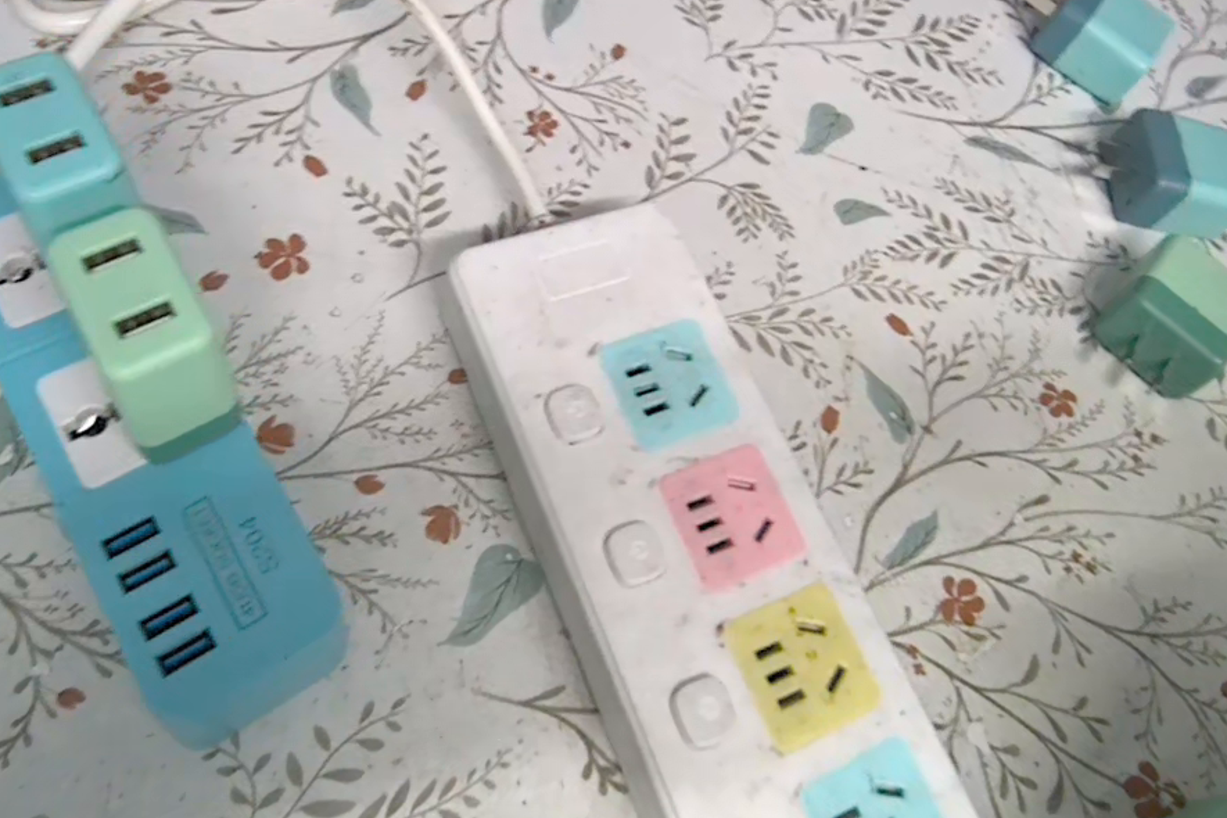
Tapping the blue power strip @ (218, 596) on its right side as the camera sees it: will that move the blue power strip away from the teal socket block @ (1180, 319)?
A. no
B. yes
B.
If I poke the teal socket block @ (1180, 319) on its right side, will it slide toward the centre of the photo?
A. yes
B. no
A.
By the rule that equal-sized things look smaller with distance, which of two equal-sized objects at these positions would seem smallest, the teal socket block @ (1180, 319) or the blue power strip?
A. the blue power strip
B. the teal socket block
B.
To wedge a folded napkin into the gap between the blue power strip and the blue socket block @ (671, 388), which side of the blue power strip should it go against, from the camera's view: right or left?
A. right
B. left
A.
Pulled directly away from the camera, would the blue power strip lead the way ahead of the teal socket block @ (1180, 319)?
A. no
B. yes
A.
